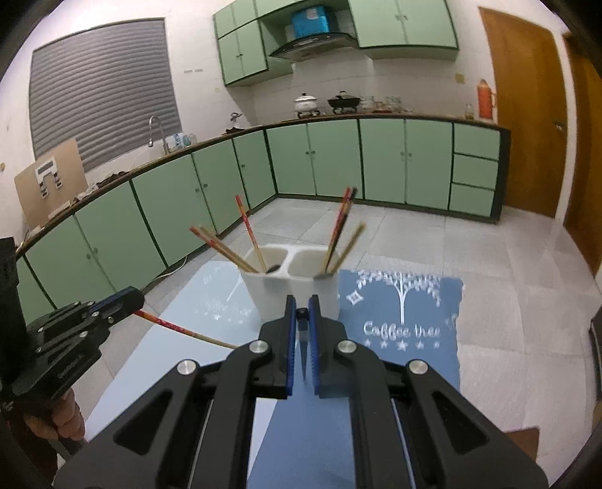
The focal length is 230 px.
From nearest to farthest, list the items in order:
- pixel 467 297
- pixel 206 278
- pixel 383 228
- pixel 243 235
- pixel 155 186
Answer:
pixel 206 278, pixel 467 297, pixel 155 186, pixel 383 228, pixel 243 235

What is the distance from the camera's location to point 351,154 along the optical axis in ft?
5.835

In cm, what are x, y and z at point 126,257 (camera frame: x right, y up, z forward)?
(-114.4, -7.7, 118.3)

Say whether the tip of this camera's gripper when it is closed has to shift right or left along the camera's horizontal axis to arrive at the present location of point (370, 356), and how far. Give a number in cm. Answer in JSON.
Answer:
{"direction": "right", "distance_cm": 2.3}

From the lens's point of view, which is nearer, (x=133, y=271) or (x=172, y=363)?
(x=172, y=363)

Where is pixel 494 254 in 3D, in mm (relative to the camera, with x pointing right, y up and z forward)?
(1270, -60, 1128)

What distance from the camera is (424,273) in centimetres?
115.0

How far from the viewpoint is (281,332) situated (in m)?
0.093

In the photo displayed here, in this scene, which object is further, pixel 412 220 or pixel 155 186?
pixel 412 220

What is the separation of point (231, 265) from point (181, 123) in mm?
2004

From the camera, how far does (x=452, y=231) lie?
1428 millimetres

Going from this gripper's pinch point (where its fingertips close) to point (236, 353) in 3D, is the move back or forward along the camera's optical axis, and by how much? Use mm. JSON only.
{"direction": "back", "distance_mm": 54}

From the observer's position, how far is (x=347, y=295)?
16.96 inches

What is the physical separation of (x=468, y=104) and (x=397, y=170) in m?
0.831

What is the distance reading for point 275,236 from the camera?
1.745 m

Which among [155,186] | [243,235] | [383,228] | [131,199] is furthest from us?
[243,235]

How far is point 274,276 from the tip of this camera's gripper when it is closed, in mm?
197

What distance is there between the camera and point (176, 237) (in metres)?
1.493

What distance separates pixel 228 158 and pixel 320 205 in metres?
0.919

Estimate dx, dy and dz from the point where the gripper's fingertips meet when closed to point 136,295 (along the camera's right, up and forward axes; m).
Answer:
(-0.139, -0.005, 0.024)

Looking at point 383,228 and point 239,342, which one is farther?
point 383,228

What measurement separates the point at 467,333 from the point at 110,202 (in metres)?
2.032

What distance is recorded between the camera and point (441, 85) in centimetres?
141.3

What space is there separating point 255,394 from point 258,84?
10.131 ft

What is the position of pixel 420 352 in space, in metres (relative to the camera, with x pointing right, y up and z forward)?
(0.183, -0.165, 0.296)

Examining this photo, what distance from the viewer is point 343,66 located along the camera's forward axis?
5.791 feet

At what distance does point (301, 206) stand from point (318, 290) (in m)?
1.897
